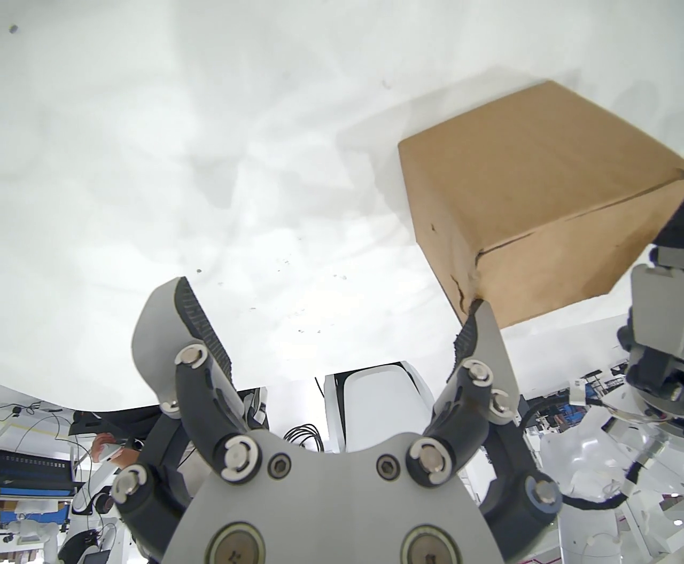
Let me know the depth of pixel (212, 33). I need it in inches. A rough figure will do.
3 inches
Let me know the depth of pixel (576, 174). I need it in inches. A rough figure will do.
3 inches
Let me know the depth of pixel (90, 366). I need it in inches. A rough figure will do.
10 inches
